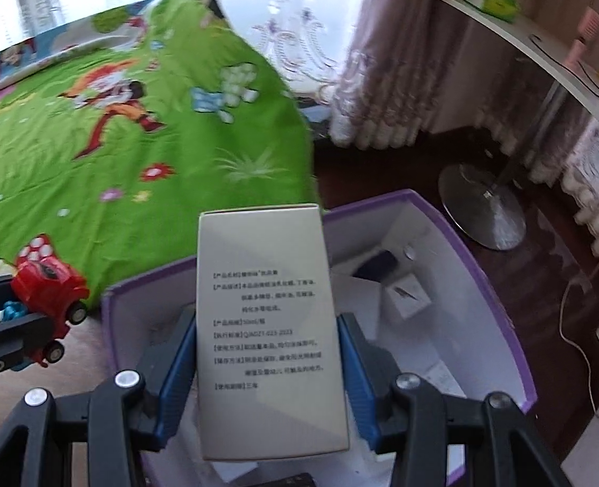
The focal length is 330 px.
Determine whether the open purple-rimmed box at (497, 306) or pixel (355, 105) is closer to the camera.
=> the open purple-rimmed box at (497, 306)
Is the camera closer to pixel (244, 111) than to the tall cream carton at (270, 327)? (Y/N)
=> N
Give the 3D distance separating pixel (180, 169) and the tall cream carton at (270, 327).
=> 24.2 centimetres
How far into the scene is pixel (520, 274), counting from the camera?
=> 102.2 centimetres
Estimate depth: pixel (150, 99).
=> 36.9 centimetres
